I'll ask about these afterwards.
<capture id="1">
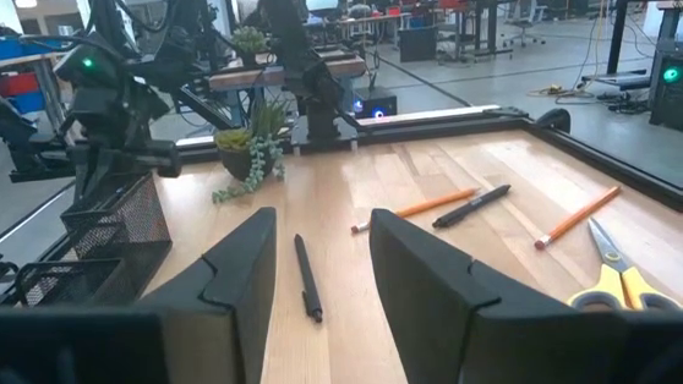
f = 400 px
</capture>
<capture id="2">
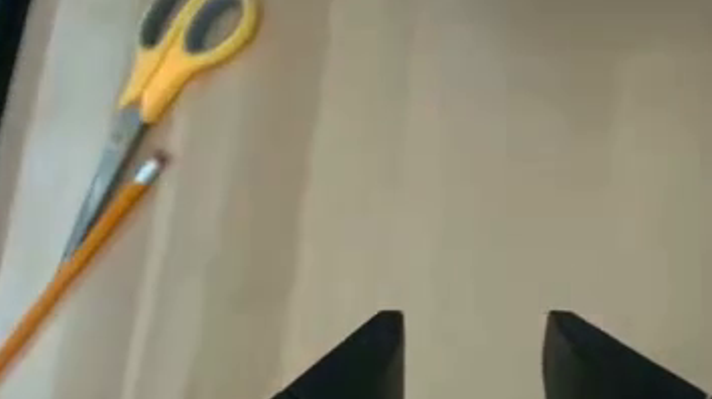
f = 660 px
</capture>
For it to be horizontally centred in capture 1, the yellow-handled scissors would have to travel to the left.
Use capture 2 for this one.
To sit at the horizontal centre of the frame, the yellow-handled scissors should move right.
